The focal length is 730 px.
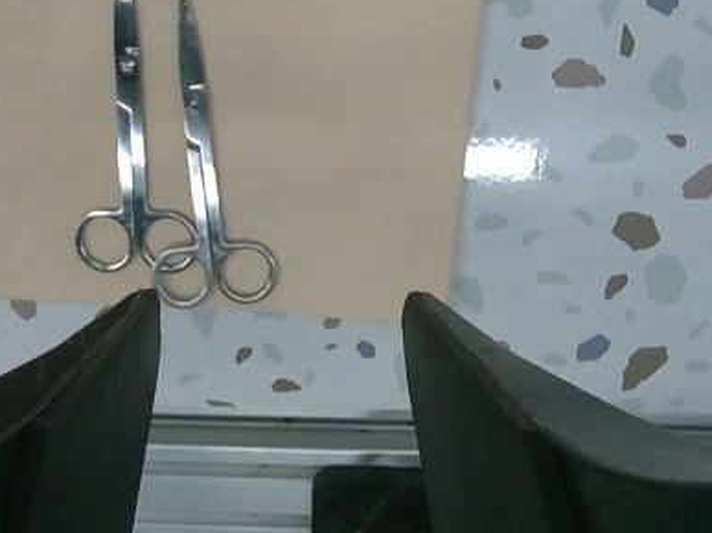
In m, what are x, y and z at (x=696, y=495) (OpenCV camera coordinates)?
(0.021, 0.014, 0.048)

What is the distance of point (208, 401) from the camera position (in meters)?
0.34

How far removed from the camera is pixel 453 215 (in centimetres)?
31.0

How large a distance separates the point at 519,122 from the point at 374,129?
5.9cm

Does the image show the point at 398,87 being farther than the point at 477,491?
Yes

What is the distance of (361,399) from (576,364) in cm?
9.9

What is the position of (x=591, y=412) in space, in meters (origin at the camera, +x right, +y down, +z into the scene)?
(0.027, 0.017, 0.089)

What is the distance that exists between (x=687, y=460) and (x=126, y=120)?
261 millimetres

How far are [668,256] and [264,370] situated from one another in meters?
0.18

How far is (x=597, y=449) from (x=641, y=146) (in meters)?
0.26

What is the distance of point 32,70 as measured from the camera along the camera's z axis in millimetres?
276

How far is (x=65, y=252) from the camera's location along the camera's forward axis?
30.7cm

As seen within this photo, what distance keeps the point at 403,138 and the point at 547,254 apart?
8.2 cm

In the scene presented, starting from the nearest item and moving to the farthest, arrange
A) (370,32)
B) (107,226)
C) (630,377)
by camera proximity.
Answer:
(370,32) < (107,226) < (630,377)

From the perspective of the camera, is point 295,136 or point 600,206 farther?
point 600,206

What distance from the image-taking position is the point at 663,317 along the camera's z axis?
336mm

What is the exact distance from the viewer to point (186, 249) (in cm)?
30.8

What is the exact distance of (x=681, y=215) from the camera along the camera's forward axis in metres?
0.32

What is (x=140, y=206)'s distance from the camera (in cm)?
30.0

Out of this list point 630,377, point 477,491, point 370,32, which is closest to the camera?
point 477,491

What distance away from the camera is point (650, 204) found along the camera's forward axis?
31.5 centimetres

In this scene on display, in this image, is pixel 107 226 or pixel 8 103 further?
pixel 107 226

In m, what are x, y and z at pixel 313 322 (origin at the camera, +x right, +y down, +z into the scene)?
(-0.020, 0.025, 0.329)
